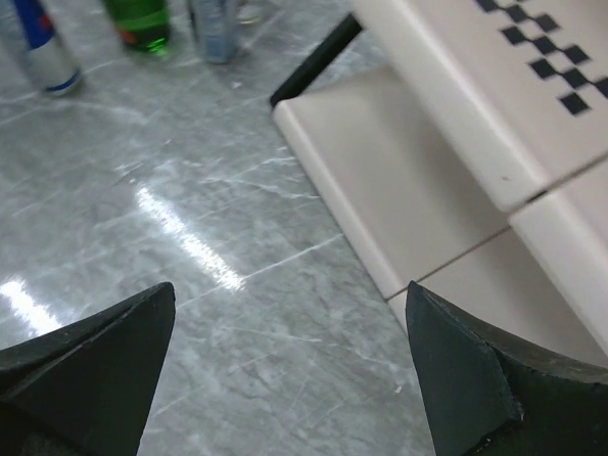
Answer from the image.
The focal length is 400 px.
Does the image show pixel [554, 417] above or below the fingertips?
Below
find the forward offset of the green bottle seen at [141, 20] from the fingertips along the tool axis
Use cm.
36.2
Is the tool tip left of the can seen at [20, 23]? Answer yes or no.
No
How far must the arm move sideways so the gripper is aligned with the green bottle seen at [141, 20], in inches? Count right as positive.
-6.5
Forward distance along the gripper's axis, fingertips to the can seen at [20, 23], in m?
0.285
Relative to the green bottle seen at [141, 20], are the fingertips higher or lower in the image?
Lower
